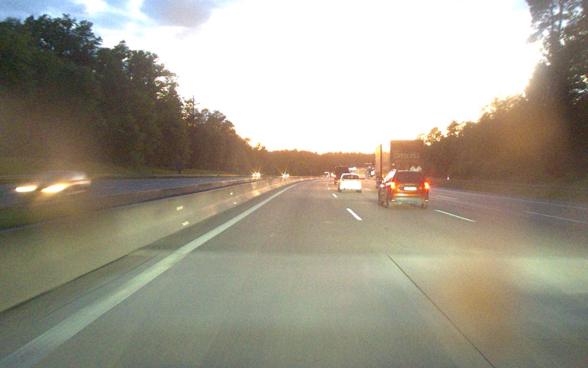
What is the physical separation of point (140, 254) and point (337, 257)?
3643 millimetres

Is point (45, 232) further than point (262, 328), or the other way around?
point (45, 232)

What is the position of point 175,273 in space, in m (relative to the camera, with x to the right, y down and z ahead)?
(-1.82, 1.31, 9.54)

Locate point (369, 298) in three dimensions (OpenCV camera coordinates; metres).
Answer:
(0.94, 1.37, 7.70)

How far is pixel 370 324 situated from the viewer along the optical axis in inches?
249

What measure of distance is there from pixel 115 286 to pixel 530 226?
14.1 metres

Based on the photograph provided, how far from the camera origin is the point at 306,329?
6177mm

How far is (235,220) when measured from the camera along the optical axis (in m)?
20.3

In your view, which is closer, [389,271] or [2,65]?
[389,271]

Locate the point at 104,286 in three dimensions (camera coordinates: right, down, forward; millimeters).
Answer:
(-2535, 1306, 8352)

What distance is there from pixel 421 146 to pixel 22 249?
40.5 m

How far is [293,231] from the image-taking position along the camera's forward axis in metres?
16.5

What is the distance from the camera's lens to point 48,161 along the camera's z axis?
81277mm

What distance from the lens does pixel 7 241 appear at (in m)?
7.15

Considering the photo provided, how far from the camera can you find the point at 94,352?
17.6 feet

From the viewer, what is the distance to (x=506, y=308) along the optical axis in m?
7.21

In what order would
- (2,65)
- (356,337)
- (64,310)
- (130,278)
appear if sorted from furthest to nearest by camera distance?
(2,65), (130,278), (64,310), (356,337)

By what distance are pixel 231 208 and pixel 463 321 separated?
19.5m

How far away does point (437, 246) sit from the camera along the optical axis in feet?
43.6

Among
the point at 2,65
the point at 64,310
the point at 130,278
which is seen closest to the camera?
the point at 64,310

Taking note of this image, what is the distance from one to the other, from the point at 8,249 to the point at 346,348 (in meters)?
4.11

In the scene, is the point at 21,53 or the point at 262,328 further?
the point at 21,53

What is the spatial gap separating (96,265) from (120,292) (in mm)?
1773
